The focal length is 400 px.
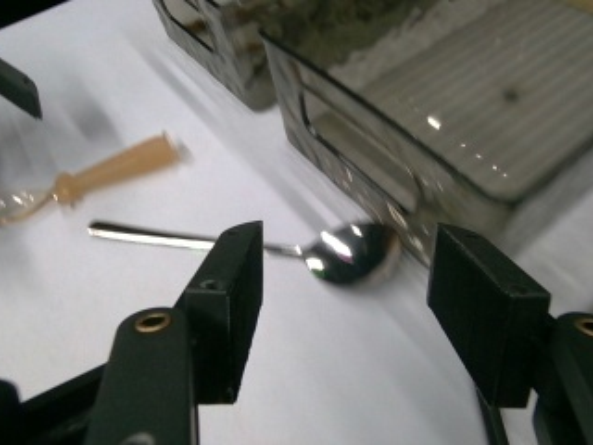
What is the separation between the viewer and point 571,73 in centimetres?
25.6

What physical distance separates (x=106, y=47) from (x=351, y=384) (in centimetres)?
35.8

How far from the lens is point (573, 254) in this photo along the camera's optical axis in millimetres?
189

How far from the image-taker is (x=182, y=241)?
0.757ft

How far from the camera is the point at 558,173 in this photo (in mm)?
129

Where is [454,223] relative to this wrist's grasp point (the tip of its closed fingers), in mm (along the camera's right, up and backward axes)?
(49, 6, -42)

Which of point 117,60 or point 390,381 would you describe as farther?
point 117,60

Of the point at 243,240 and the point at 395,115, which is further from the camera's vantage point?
the point at 395,115

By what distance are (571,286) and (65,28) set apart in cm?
46.9

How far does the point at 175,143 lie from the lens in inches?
11.01

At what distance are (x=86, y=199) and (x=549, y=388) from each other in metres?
0.270

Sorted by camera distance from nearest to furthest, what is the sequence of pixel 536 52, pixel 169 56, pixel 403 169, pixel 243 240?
pixel 243 240 < pixel 403 169 < pixel 536 52 < pixel 169 56

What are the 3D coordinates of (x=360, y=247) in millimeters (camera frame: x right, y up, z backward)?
(30, -12, -191)

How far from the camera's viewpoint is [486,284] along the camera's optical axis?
0.074 metres

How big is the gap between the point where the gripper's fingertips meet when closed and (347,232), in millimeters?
86

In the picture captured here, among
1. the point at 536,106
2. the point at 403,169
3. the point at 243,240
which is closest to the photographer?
the point at 243,240

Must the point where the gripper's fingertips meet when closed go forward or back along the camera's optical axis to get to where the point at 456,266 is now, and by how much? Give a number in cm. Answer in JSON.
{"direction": "back", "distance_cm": 2.7}

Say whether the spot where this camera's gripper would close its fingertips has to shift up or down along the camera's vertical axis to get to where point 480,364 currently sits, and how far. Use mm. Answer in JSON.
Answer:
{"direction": "down", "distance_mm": 21}

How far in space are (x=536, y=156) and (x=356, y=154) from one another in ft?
0.369

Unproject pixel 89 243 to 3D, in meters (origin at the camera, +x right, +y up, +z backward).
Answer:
(-0.123, -0.013, -0.242)

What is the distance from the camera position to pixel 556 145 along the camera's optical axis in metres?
0.226

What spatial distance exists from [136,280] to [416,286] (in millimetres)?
148

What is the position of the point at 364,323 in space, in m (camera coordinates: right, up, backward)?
(0.032, -0.047, -0.187)

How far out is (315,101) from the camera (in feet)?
0.631

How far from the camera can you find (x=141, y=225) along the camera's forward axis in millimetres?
244

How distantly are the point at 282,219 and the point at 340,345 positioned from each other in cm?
7.8
